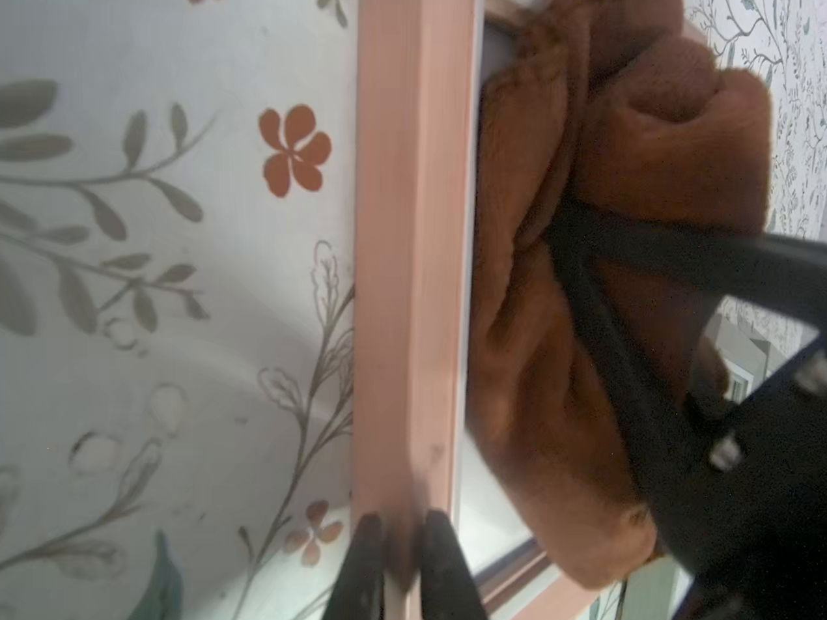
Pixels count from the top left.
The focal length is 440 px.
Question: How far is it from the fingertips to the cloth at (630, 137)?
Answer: 96 mm

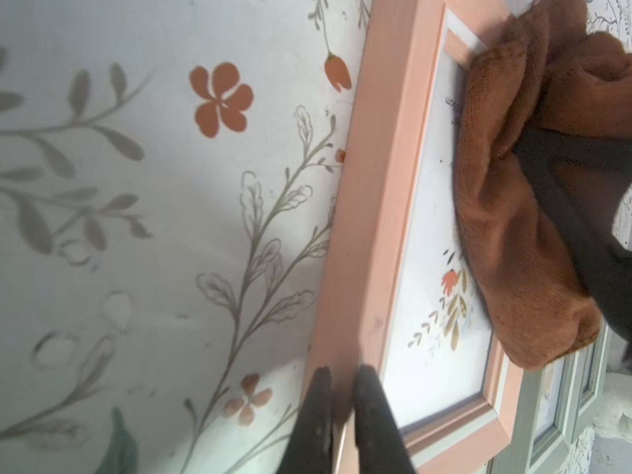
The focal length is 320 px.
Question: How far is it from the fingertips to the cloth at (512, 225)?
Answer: 92 mm

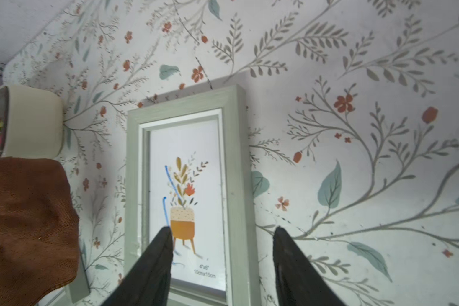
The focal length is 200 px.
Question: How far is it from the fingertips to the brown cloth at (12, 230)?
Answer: 212 mm

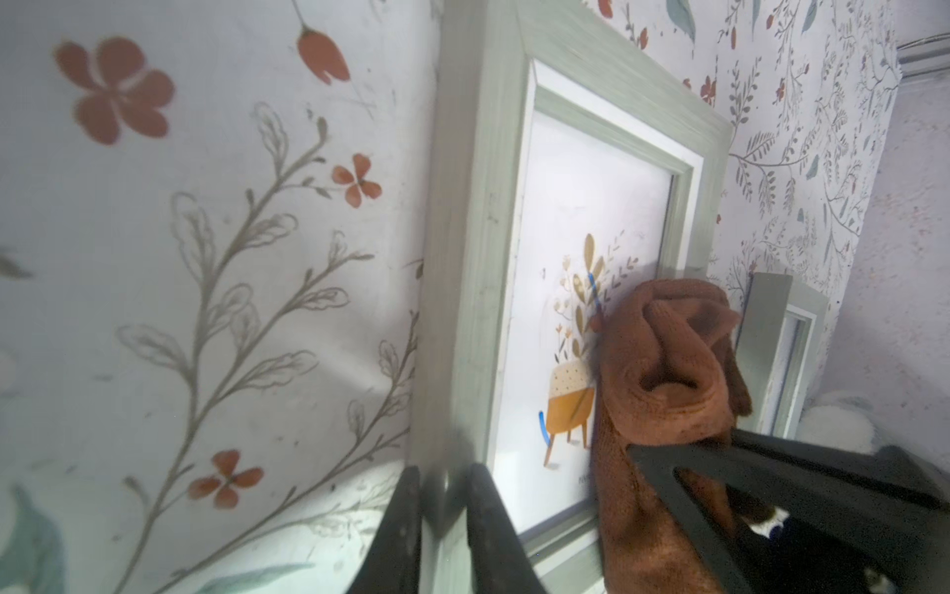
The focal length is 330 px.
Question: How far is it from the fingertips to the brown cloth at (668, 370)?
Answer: 91 mm

